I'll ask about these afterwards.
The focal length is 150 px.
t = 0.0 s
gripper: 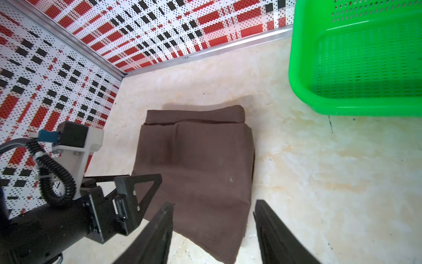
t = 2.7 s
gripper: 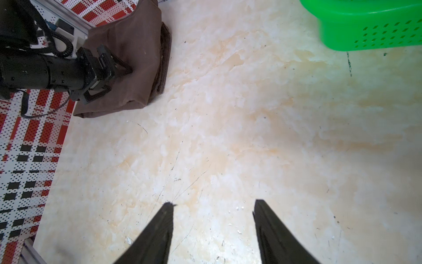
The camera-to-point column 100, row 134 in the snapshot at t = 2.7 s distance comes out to 0.420 m.
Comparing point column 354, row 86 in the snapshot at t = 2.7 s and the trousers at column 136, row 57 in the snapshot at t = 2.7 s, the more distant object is the trousers at column 136, row 57 in the snapshot at t = 2.7 s.
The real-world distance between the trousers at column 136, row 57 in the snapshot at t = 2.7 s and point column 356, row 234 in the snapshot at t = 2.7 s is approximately 0.488 m.
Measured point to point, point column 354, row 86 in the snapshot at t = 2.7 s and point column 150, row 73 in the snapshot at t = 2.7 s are 0.363 m apart.
